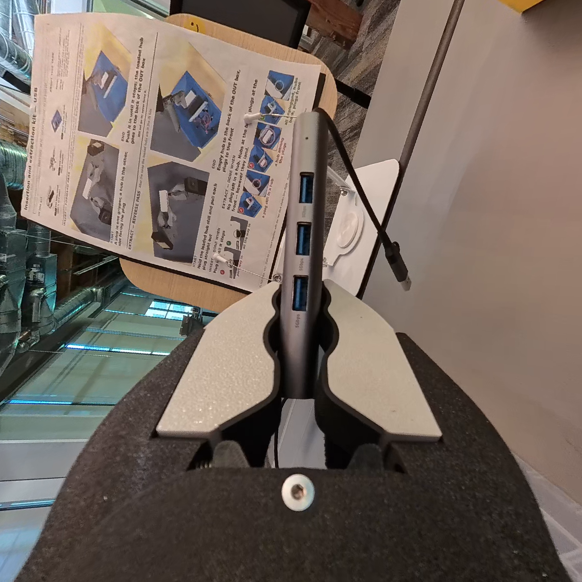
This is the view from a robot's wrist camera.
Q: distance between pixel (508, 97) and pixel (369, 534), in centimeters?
36.9 cm

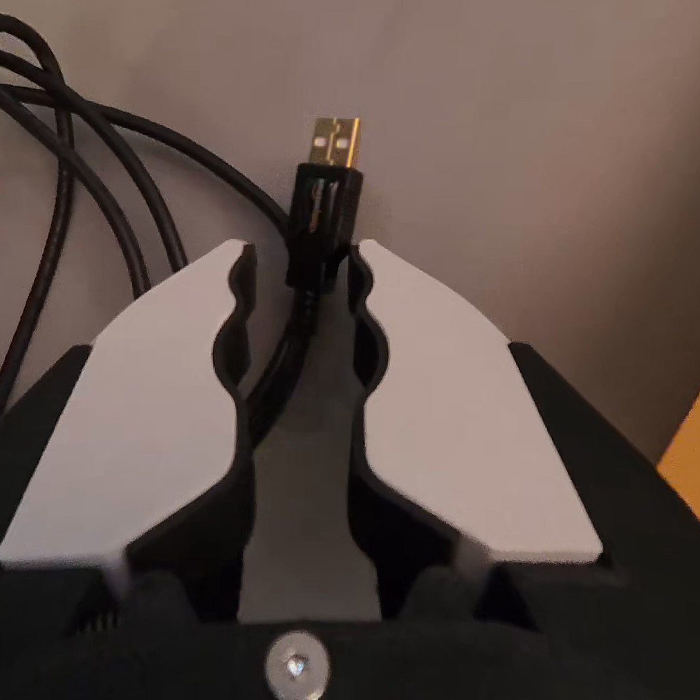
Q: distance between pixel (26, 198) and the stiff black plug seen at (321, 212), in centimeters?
11.3 cm

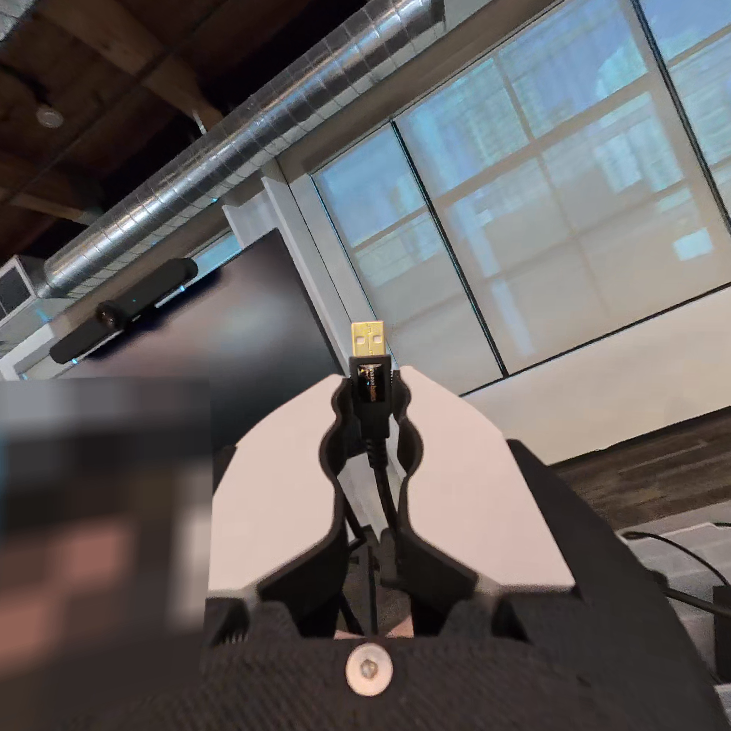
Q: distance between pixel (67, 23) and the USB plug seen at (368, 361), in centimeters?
267.1 cm

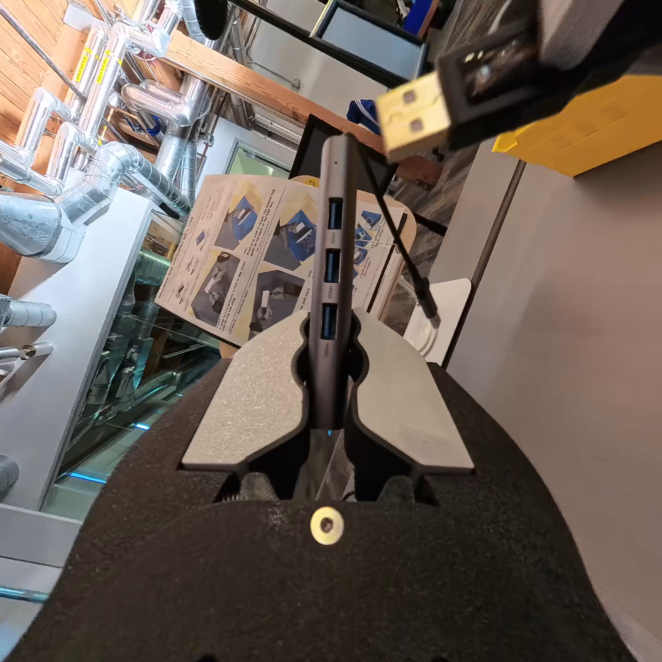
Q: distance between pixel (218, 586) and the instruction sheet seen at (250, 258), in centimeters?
46.2 cm

